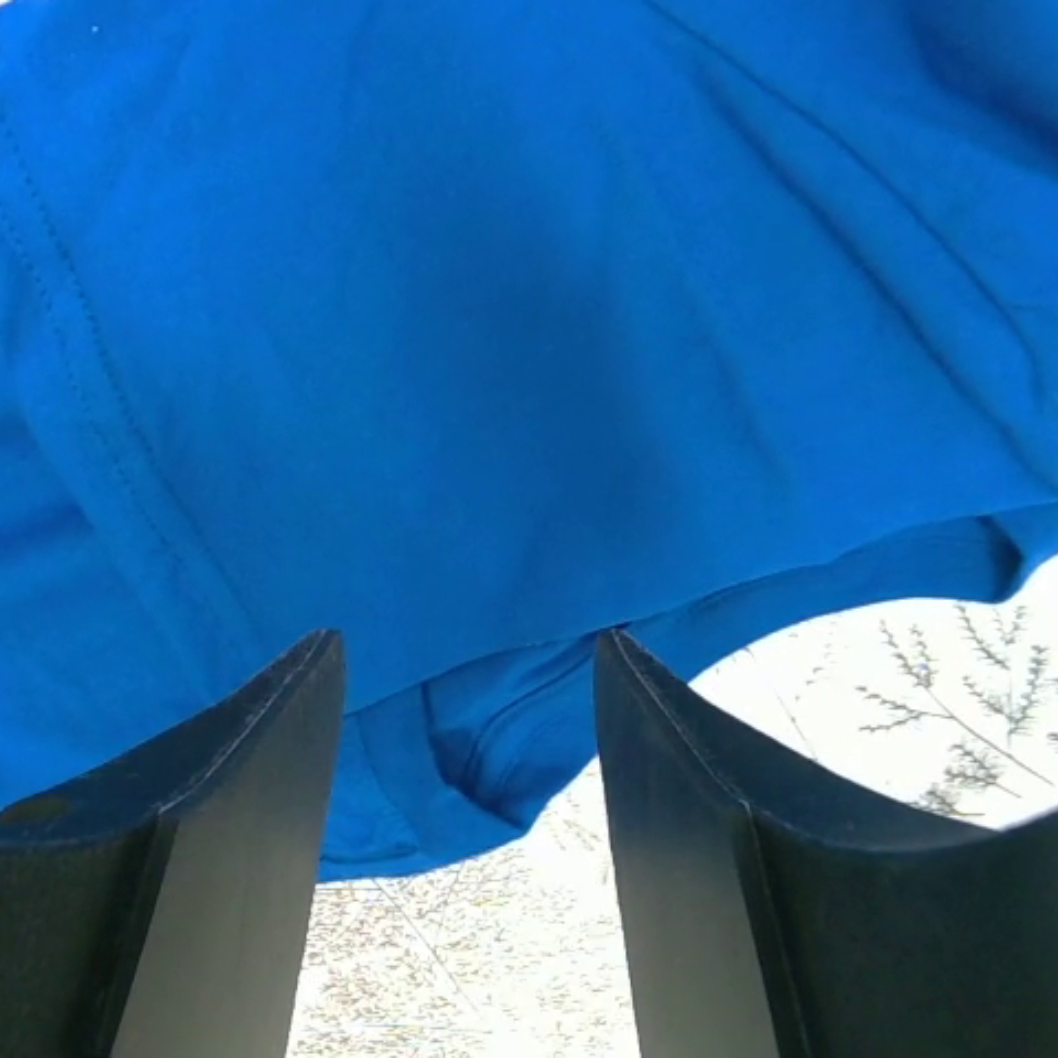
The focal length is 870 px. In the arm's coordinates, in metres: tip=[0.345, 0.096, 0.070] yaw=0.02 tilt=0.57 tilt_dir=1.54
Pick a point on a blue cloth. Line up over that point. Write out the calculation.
Blue cloth: at (466, 336)
Going straight down, the gripper lands at: (464, 560)
Error right in the image ≈ 0.001 m
Error up in the image ≈ 0.049 m
Image right, in the arm's axes = (cos(yaw), sin(yaw)) = (cos(0.02), sin(0.02)) = (1.000, 0.020)
Image up, in the arm's axes = (-sin(yaw), cos(yaw)) = (-0.020, 1.000)
Move = error right × image right + error up × image up = 0.001 × (1.000, 0.020) + 0.049 × (-0.020, 1.000) = (0.000, 0.049) m
Goal = tip + move = (0.345, 0.096) + (0.000, 0.049) = (0.345, 0.145) m
Length of the move = √(0.000² + 0.049²) = 0.049 m
Lined up already (within 0.02 m)? 0.049 ≥ 0.02, so no
